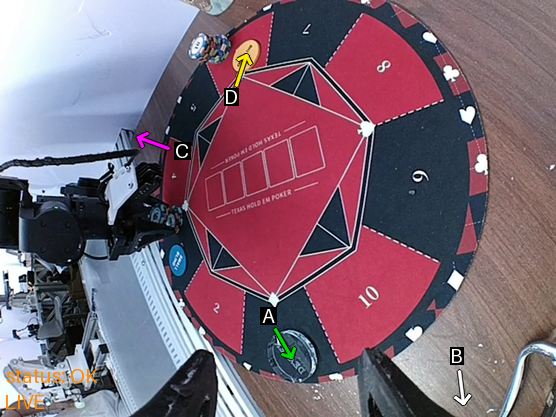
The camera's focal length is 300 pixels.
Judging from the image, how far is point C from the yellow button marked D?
0.336 m
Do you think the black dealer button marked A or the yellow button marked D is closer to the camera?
the black dealer button
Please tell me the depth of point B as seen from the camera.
0.182 m
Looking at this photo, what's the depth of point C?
0.568 m
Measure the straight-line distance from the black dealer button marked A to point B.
0.181 m
